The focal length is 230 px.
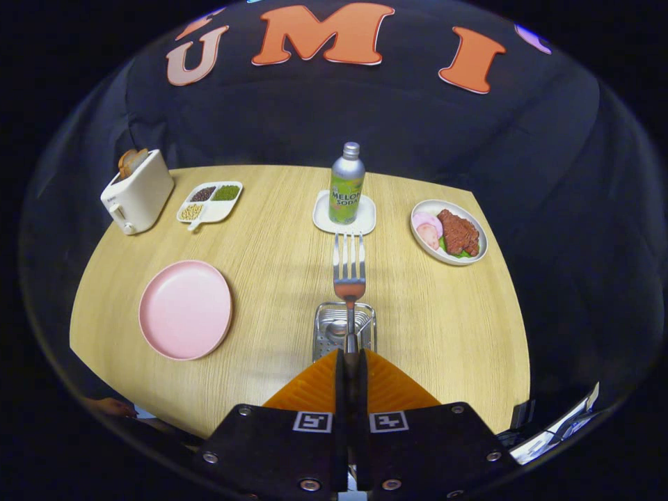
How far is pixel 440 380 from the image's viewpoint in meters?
0.28

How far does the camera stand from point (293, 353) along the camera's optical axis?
1.038ft

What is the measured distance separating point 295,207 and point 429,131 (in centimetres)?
46.0

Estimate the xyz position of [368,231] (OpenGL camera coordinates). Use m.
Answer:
(0.071, 0.046, -0.466)

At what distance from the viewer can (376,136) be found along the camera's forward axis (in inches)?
23.14

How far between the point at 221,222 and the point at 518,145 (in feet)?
2.88

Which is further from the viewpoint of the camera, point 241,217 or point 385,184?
point 385,184

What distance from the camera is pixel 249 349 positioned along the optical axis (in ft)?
1.03

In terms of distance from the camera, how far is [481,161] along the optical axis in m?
0.58

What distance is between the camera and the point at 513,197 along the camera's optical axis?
569 mm

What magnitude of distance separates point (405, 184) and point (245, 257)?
462mm

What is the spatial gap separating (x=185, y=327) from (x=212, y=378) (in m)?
0.11

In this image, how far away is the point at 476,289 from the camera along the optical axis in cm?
38.6

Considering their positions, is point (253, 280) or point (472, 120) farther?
point (472, 120)

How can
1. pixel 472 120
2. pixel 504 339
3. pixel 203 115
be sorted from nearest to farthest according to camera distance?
pixel 504 339, pixel 472 120, pixel 203 115

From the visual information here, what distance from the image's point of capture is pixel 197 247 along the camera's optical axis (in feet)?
1.43

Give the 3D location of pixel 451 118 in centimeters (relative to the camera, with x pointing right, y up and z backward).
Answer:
(31.8, 43.5, -47.5)

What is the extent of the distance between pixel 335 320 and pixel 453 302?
225mm

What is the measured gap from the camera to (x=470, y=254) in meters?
0.42

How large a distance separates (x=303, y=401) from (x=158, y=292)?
0.42 meters

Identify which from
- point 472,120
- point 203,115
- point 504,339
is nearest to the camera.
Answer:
point 504,339

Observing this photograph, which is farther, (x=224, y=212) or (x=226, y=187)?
(x=226, y=187)

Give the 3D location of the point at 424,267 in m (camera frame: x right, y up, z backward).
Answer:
(0.176, -0.037, -0.418)
